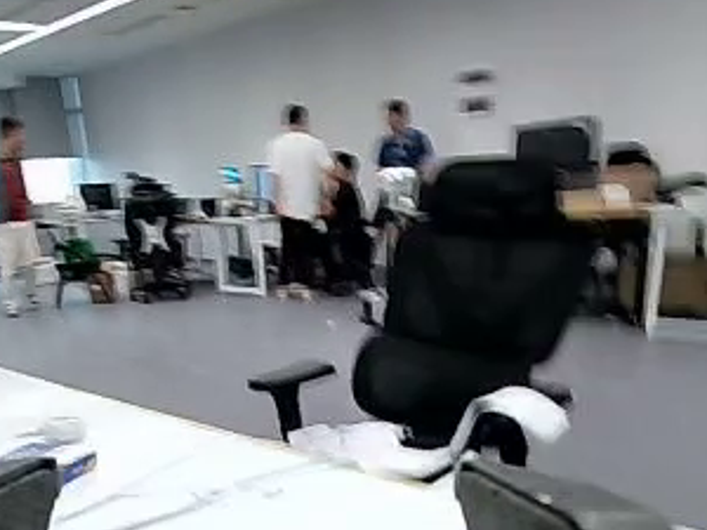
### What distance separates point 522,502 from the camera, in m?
It's roughly 0.078 metres from the lens.

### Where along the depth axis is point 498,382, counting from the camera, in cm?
150.6 centimetres.

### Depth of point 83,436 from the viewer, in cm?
Its depth is about 80.9 centimetres.

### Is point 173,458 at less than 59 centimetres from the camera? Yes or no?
no

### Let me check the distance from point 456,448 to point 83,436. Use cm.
Straight line: 75.5 centimetres.

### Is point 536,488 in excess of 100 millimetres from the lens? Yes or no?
no

